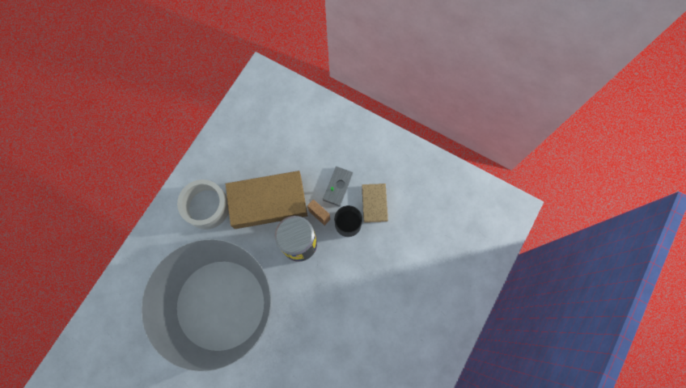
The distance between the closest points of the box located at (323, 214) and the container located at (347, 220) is 10 mm.
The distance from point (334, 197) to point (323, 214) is 67 mm.
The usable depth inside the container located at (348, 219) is 43 mm.
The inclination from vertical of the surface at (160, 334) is 13 deg.
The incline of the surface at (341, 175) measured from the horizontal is 0 deg.
